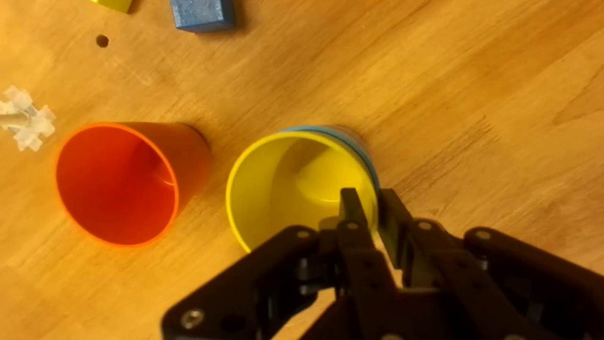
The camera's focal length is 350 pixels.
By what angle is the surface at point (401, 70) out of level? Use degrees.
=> 0 deg
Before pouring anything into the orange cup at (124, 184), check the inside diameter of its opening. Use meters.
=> 0.072 m
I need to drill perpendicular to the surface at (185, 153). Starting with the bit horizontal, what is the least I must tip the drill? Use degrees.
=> 8 deg
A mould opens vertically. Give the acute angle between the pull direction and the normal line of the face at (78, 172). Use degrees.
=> 81 deg
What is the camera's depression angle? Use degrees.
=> 73 deg
